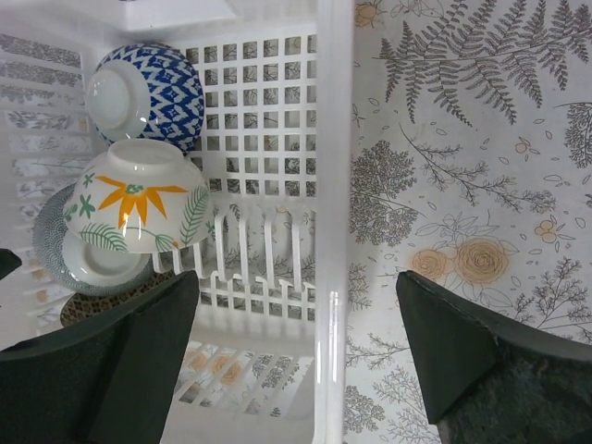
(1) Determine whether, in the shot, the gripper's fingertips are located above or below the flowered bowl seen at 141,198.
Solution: below
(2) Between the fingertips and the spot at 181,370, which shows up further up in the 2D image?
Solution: the fingertips
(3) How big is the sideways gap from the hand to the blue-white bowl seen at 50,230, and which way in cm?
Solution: 21 cm to the left
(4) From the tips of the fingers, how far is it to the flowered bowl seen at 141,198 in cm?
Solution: 16 cm
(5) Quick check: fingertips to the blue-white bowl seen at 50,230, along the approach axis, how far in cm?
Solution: 11 cm
